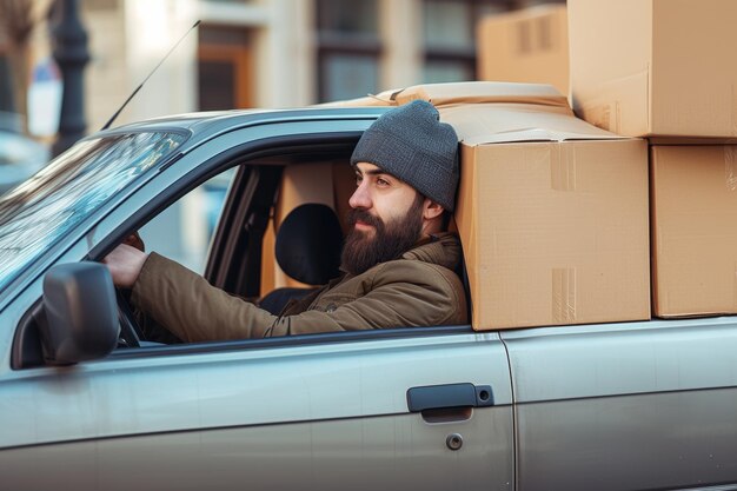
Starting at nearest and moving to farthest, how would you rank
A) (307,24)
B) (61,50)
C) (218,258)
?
(218,258) < (61,50) < (307,24)

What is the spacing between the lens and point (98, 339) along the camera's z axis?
8.37 feet

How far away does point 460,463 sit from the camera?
2.91m

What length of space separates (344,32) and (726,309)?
45.5 ft

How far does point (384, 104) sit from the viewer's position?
3775 millimetres

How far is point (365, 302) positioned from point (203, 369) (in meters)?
0.54

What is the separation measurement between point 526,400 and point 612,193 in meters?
0.59

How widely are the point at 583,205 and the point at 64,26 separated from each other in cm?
646

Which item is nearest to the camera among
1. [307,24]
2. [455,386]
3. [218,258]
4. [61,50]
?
[455,386]

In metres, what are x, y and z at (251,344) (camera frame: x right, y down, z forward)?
(-0.28, 0.24, 2.89)

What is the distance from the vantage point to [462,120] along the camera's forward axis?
337 centimetres

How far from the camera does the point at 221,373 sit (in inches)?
110

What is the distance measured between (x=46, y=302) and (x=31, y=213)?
642 millimetres

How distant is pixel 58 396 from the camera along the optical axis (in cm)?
266

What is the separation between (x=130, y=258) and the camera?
3.01 metres

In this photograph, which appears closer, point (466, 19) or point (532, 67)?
point (532, 67)

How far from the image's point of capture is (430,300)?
3.12 m

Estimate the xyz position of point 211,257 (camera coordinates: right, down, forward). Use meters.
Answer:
(-0.59, 0.04, 4.48)

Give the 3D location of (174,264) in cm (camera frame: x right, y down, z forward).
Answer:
(-49, 5, 304)

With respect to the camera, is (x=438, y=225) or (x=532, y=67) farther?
(x=532, y=67)

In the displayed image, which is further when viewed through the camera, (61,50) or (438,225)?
(61,50)

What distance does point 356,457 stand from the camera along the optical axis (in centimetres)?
284

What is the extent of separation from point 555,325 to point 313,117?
0.84m
